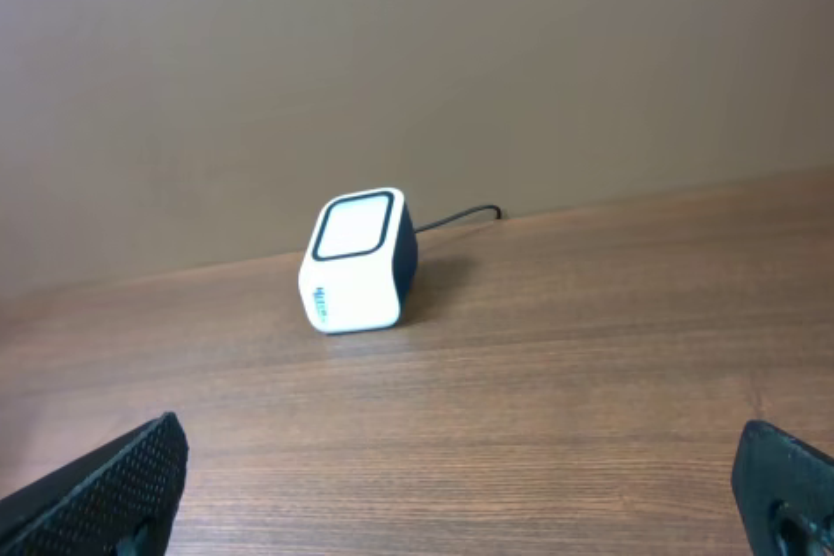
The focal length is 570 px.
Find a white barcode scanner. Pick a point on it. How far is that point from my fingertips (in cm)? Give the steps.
Where the fingertips would meet: at (459, 447), depth ≈ 9.5 cm
White barcode scanner: at (362, 255), depth ≈ 49.2 cm
Forward = object depth − fingertip depth = 49.2 − 9.5 = 39.7 cm
Right of the fingertips ≈ -8.4 cm
Down from the fingertips ≈ -2.0 cm
Straight-line distance = √(forward² + right² + down²) = √(39.7² + (-8.4)² + (-2.0)²) = 40.6 cm
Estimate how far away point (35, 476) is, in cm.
43.6
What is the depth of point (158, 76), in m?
0.628
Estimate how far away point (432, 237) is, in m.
0.648
